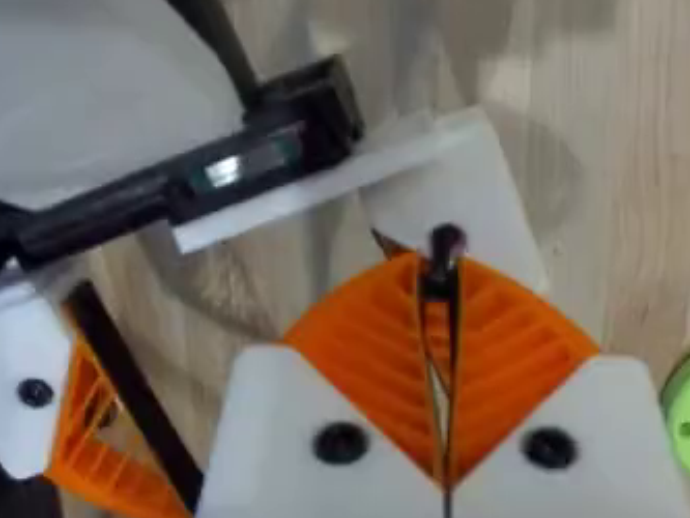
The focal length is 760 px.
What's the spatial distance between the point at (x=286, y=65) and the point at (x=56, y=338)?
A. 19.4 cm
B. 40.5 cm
A
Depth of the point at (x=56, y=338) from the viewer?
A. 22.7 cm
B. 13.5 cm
A
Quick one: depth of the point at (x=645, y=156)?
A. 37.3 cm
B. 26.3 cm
A
